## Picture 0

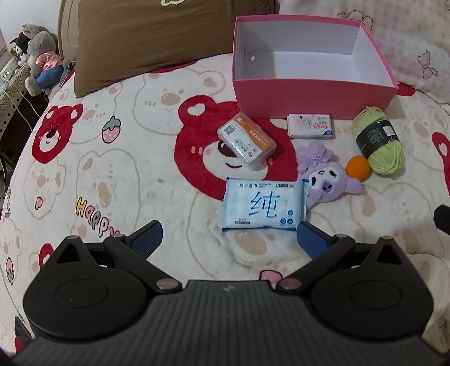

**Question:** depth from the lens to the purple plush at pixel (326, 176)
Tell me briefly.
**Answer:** 28.0cm from the camera.

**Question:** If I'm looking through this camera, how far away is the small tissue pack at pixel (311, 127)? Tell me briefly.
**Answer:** Close to 33.6cm.

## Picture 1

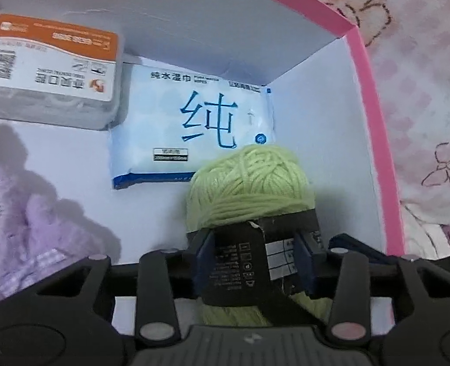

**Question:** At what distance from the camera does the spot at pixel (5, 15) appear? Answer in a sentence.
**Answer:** It's roughly 13.5cm from the lens.

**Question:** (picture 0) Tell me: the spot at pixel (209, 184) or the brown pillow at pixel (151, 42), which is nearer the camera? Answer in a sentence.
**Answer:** It's the spot at pixel (209, 184).

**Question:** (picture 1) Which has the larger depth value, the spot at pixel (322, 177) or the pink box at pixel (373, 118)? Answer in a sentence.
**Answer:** The spot at pixel (322, 177), it's more distant.

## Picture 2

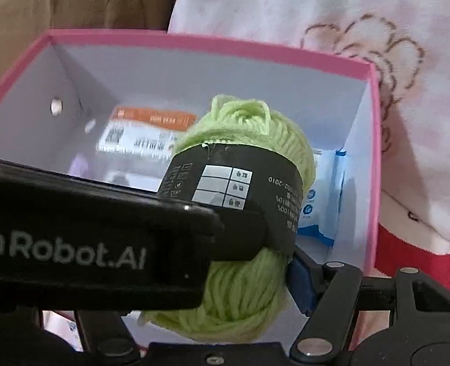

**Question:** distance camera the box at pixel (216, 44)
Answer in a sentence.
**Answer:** It's roughly 22.5cm from the lens.

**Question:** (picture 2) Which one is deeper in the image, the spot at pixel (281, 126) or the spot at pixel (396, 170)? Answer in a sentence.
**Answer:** The spot at pixel (396, 170) is further.

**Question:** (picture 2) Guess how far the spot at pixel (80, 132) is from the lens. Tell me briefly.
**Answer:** 32.6cm from the camera.

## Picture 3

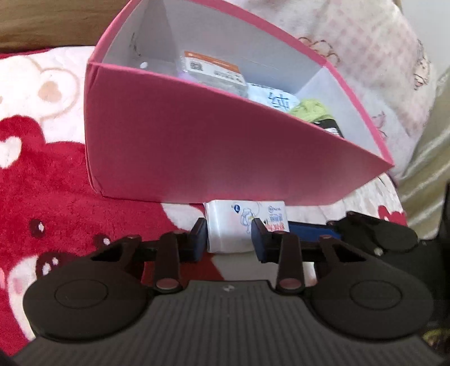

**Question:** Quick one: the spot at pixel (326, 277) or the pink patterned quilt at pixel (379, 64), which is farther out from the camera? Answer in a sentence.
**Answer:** The more distant is the pink patterned quilt at pixel (379, 64).

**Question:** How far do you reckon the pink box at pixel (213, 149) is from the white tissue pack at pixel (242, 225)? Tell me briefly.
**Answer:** Close to 7.7cm.

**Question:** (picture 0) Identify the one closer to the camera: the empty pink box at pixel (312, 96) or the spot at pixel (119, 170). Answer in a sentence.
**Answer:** The nearer one is the empty pink box at pixel (312, 96).

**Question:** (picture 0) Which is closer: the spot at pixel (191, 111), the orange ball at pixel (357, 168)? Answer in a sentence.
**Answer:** It's the orange ball at pixel (357, 168).

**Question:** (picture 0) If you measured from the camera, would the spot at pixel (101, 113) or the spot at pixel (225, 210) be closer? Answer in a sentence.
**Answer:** The spot at pixel (225, 210) is nearer the lens.

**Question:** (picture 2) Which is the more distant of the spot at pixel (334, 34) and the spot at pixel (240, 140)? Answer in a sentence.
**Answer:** The more distant is the spot at pixel (334, 34).

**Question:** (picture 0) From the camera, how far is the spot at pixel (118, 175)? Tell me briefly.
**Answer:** Maybe 37.7cm.

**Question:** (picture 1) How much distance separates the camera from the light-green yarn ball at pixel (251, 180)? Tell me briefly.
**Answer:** Close to 15.4cm.

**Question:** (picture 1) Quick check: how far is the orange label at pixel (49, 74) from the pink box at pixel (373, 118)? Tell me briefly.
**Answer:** Roughly 18.0cm in a straight line.

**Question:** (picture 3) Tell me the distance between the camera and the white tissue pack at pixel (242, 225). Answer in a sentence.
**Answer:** Its depth is about 15.8cm.

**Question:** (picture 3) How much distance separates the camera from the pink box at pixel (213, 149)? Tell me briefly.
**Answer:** Roughly 10.3cm from the viewpoint.

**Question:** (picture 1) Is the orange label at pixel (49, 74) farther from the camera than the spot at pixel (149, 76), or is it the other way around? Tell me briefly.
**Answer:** The spot at pixel (149, 76), I'd say.

